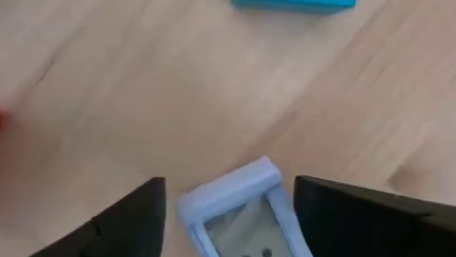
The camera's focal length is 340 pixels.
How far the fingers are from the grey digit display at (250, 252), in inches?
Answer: approx. 0.9 in
